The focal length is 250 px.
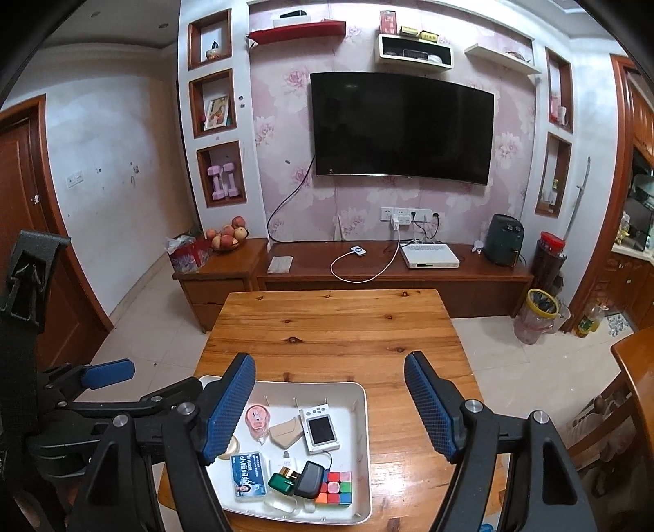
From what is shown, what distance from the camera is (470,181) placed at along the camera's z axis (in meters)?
1.263

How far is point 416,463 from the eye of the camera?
0.346 meters

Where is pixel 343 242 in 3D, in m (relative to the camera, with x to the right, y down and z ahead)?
(0.079, -0.301, 1.614)

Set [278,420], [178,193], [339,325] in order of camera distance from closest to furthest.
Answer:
1. [278,420]
2. [339,325]
3. [178,193]

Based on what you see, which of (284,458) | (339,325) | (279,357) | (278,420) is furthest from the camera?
(339,325)

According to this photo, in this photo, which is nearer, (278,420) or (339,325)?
(278,420)

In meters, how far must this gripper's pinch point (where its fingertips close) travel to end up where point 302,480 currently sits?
0.277

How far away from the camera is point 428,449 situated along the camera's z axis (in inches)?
14.37

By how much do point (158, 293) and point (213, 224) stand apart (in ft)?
3.254

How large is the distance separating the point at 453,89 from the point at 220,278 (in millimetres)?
1642

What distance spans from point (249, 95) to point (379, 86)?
688 mm

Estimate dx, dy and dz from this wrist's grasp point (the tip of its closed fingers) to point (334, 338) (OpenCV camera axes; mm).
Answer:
(9, 81, 471)

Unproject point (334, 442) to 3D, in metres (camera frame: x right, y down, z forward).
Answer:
(0.005, 0.259, 0.372)

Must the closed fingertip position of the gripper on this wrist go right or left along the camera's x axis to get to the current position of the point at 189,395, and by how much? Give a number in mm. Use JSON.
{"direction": "left", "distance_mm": 87}

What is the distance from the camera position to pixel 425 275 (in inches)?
51.04

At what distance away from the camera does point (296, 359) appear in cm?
55.2

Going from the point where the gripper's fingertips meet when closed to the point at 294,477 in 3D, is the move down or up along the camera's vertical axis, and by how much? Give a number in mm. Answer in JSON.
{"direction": "down", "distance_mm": 241}

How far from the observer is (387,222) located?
153.3cm

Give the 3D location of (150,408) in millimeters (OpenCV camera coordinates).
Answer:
(-90, 60, 92)

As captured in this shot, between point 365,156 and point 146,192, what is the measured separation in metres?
2.152

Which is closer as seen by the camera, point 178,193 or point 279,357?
point 279,357

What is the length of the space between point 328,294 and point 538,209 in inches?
64.64

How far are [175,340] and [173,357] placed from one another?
15.0cm

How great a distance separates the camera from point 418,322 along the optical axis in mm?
630

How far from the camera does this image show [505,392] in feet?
3.413

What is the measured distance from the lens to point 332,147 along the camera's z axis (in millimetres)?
1219

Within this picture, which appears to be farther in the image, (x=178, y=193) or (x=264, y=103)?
(x=178, y=193)
